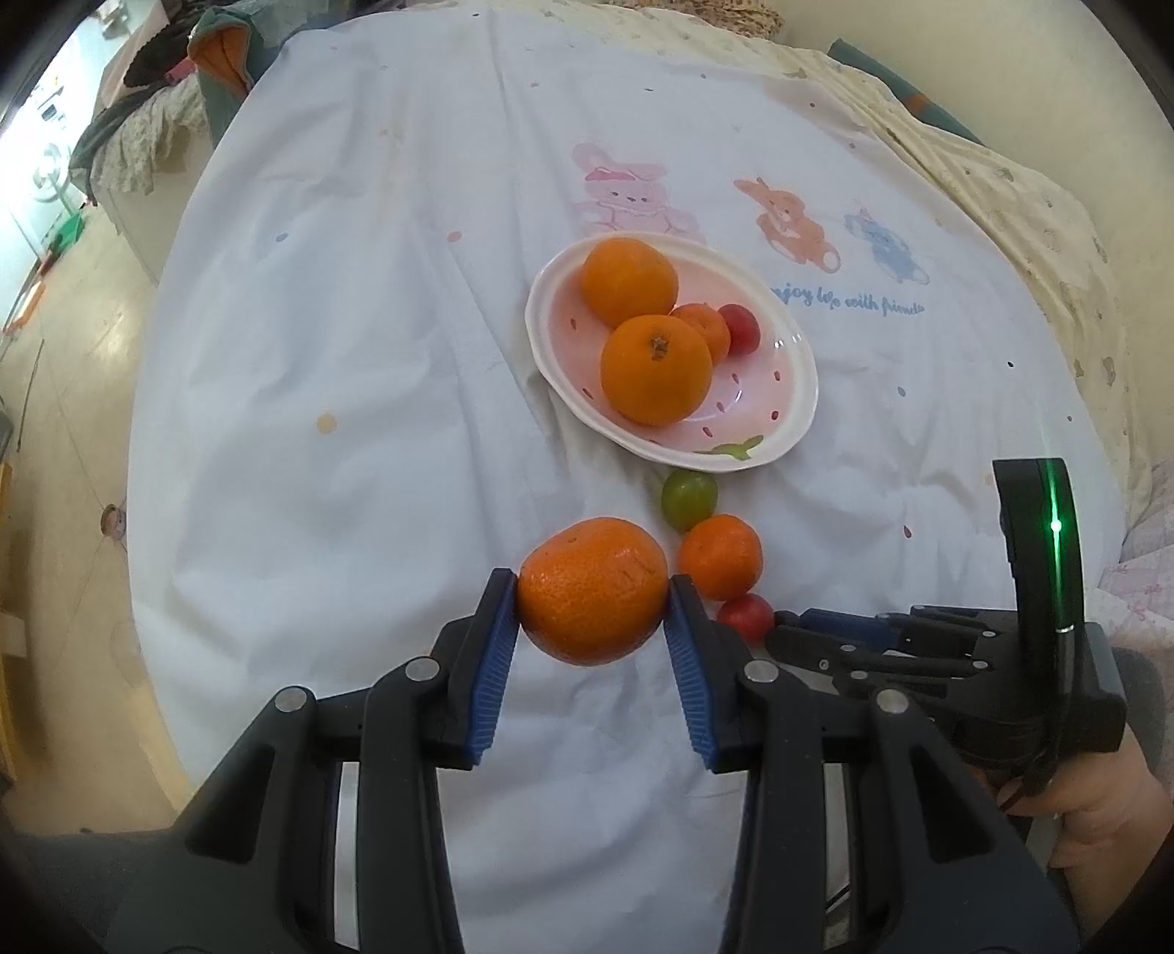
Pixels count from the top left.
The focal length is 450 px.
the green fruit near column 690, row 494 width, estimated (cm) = 3.0
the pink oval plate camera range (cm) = 28.5
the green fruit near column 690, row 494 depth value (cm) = 22.9
